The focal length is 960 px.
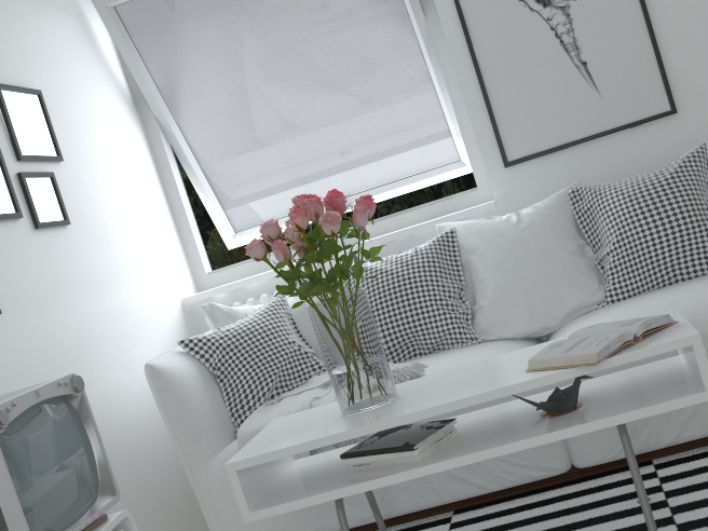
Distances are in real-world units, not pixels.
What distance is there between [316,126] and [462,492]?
2.02 metres

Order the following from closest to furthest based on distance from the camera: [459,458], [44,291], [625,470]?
1. [459,458]
2. [625,470]
3. [44,291]

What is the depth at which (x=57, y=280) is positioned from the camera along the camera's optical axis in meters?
3.28

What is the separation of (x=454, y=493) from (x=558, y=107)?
1.70 meters

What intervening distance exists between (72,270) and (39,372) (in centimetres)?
50

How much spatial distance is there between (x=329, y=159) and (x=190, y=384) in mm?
1584

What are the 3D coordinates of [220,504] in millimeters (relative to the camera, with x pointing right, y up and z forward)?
(-442, -796, 3195)

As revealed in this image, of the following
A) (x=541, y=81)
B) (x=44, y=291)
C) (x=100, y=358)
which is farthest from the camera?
(x=541, y=81)

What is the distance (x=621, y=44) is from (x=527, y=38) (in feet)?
1.23

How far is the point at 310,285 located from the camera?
2.51 m

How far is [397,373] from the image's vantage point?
3.14 m

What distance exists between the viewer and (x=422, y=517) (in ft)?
10.1

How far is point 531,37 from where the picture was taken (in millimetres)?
3884

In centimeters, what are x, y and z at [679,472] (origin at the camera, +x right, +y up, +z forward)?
(97, -62, 279)

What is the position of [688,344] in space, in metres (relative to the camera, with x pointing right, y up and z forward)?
(0.77, -0.18, 2.18)

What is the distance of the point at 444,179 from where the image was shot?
4.54 meters

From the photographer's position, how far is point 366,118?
4.40 m

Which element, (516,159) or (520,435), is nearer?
(520,435)

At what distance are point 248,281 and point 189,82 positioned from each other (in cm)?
94

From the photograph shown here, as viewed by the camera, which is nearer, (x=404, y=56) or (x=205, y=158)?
(x=404, y=56)

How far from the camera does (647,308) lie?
3.04m

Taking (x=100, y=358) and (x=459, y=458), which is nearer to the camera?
(x=459, y=458)

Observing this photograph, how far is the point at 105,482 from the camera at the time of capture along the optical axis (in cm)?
245
